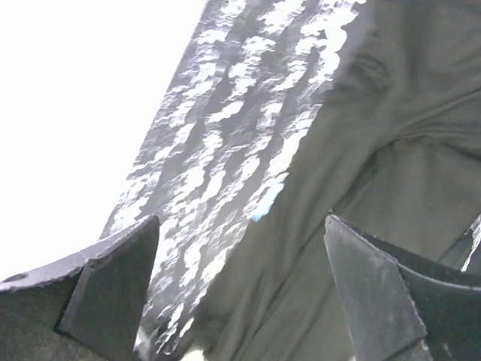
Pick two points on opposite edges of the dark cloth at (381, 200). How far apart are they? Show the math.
Physical size ≈ 20.9 cm
Endpoints: (296, 154), (454, 241)
Size in the image = √((454 - 296)² + (241 - 154)²) = 180 px
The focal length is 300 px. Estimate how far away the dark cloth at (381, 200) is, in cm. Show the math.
Distance from the camera = focal length × physical size / size in the image = 300 × 20.9 / 180 = 34.8 cm
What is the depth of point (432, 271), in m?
0.08
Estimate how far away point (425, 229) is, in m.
0.31
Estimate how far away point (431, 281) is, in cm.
6.5
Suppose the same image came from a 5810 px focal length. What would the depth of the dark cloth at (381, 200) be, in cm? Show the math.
Distance from the camera = focal length × physical size / size in the image = 5810 × 20.9 / 180 = 674.6 cm
